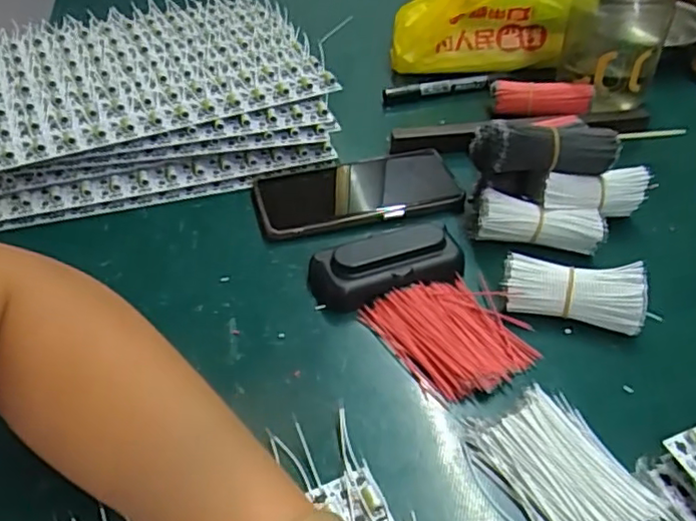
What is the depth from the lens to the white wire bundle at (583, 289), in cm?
41.2
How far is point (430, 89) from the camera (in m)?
0.633
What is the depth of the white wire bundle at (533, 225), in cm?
46.2
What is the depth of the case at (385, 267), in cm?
43.7
